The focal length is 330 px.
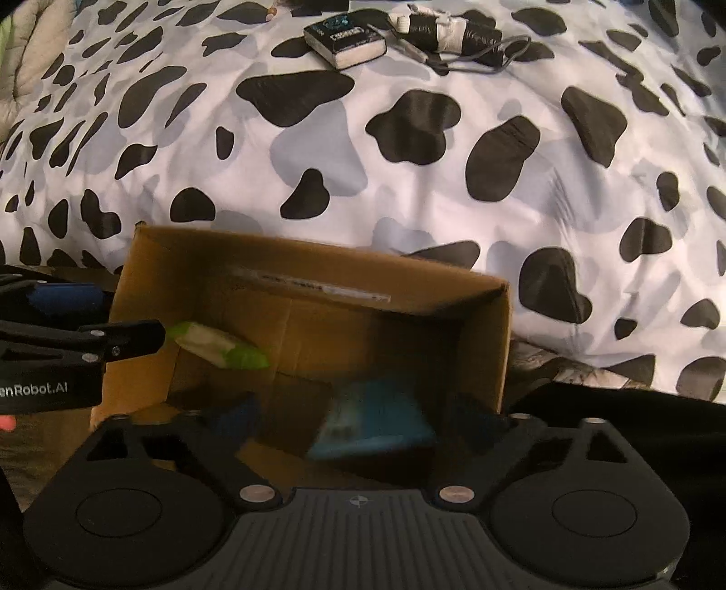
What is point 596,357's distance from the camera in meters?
0.253

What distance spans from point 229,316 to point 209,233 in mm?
112

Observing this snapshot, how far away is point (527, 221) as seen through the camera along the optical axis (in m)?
0.207

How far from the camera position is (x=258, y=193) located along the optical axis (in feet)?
0.783

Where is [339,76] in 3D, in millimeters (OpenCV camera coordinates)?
(-16, -205, 240)

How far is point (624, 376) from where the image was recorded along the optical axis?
10.13 inches

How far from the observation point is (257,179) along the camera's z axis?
0.777 feet

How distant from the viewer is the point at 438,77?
0.227 m

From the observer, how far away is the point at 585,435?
7.2cm

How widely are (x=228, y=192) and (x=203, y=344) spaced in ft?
0.403

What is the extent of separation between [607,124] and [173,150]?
381mm

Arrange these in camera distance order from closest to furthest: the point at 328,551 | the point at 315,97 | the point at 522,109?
the point at 328,551
the point at 522,109
the point at 315,97

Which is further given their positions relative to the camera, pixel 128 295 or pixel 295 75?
pixel 295 75

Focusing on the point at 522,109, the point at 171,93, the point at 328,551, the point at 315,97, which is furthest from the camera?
the point at 171,93

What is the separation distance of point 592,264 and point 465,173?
4.47 inches

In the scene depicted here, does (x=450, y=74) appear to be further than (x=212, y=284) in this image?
No

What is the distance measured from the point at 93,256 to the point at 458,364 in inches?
17.17

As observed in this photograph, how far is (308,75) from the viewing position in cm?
24.5

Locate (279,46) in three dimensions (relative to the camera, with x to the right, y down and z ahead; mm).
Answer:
(-80, -277, 262)

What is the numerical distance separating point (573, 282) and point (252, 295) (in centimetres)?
26.9

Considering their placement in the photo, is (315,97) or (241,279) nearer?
(315,97)

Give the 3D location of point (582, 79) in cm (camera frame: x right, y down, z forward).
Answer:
(20.2, -21.3, 19.9)

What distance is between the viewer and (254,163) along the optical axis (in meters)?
0.236
